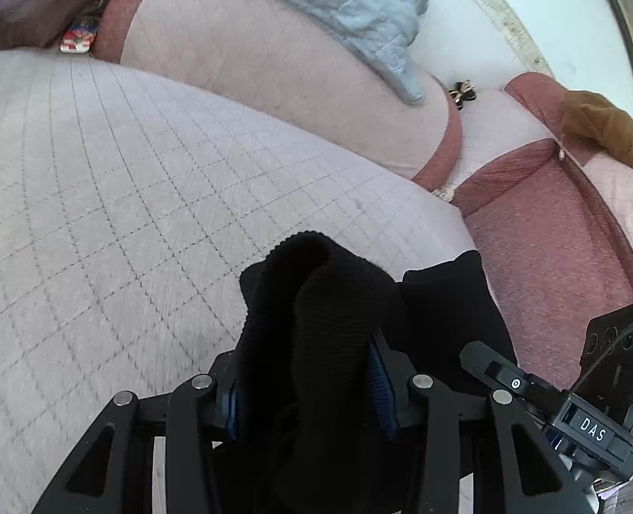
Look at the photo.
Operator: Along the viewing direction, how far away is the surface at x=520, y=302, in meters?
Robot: 0.50 meters.
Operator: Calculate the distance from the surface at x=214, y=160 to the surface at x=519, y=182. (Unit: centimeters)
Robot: 73 centimeters.
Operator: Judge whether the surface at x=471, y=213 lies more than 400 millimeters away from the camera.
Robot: Yes.
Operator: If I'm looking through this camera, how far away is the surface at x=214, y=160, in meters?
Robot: 0.26 meters.
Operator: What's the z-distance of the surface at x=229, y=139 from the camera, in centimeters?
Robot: 29 centimeters.
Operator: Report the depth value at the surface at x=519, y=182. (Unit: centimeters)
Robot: 58 centimeters.
